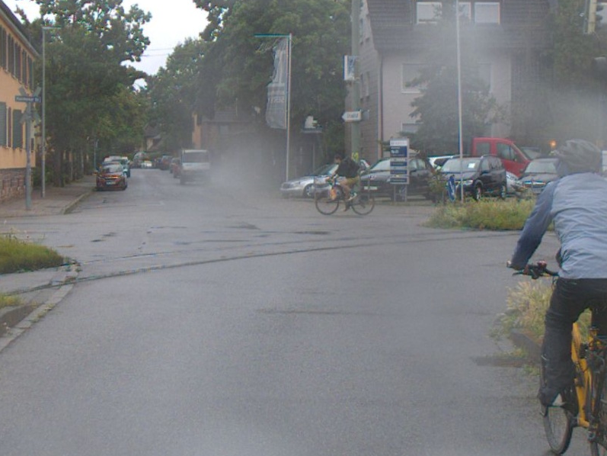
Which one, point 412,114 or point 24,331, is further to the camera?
point 412,114

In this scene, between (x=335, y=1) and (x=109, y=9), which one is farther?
(x=109, y=9)

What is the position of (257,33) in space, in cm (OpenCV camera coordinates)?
(-226, -891, 5899)

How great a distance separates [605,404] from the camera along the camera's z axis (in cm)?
624

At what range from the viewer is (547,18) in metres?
60.7

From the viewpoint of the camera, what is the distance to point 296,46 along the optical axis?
187 feet

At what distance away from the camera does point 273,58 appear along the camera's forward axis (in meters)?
58.2

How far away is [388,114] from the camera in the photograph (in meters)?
62.4

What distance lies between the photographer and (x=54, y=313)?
12.5 metres

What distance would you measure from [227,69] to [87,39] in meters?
8.47

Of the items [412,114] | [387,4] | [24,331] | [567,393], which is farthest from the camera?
[387,4]

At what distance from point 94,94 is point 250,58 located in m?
12.9

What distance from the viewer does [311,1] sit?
58494mm

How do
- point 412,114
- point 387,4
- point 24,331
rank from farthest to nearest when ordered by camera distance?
point 387,4
point 412,114
point 24,331

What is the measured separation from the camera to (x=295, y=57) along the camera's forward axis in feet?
187

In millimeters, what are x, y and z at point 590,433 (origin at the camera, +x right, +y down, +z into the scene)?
(1273, 867, 5626)

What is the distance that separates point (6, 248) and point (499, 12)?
4866cm

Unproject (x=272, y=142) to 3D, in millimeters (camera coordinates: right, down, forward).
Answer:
(-1710, -4470, 67022)

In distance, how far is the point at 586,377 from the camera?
6161 mm

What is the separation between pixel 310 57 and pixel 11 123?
53.1ft

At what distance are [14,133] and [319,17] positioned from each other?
17087 mm

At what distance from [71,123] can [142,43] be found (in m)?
5.55

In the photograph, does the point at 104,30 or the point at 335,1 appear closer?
the point at 335,1
